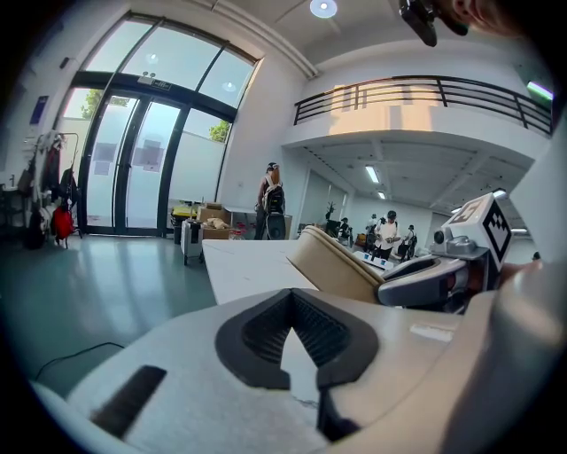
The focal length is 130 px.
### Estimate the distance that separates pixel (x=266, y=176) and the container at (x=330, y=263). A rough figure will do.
The estimated distance from the container at (x=330, y=263) to pixel (x=266, y=176) is 2.1 m.

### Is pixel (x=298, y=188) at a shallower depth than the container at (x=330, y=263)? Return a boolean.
false

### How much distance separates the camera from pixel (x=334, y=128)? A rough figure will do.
From the lens, pixel (x=334, y=128) is about 2.1 m away.

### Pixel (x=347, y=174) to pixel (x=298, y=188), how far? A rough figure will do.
A straight line from pixel (x=347, y=174) to pixel (x=298, y=188) would be 2.2 m long.

